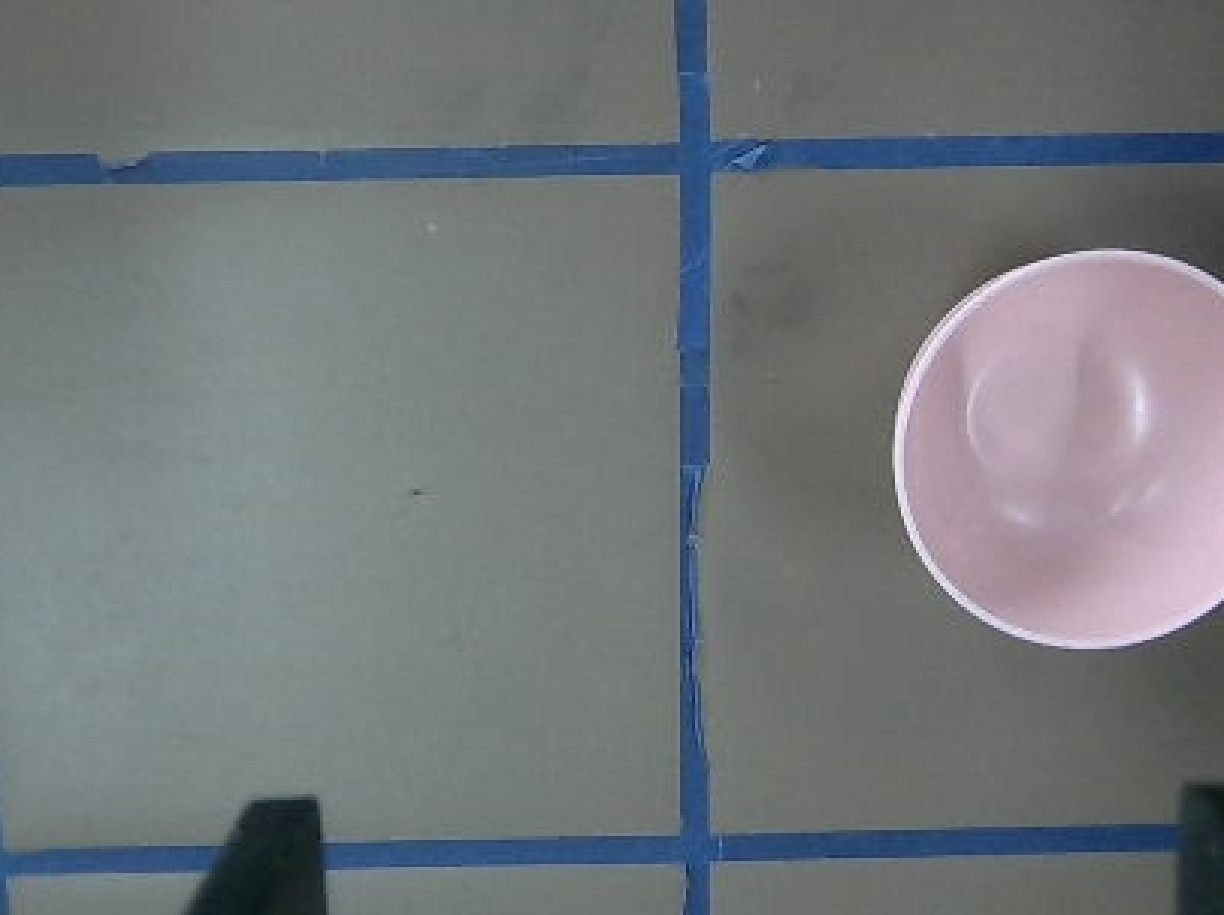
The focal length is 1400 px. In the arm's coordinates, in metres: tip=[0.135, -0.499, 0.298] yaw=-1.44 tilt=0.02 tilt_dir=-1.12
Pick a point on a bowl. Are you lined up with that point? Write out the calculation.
Bowl: pixel (1101, 451)
Where the gripper would land: (666, 406)
Offset right in the picture ≈ 0.142 m
Offset up in the picture ≈ -0.018 m
Picture right, in the arm's axes = (cos(yaw), sin(yaw)) = (cos(-1.44), sin(-1.44)) = (0.130, -0.991)
Picture up, in the arm's axes = (-sin(yaw), cos(yaw)) = (0.991, 0.130)
Move = offset right * picture right + offset up * picture up = 0.142 * (0.130, -0.991) + (-0.018) * (0.991, 0.130) = (0.001, -0.143) m
New position = tip + move = (0.135, -0.499) + (0.001, -0.143) = (0.136, -0.642) m
Length of the move = sqrt(0.001^2 + (-0.143)^2) = 0.143 m
Lined up (within 0.02 m)? 0.143 >= 0.02, so no
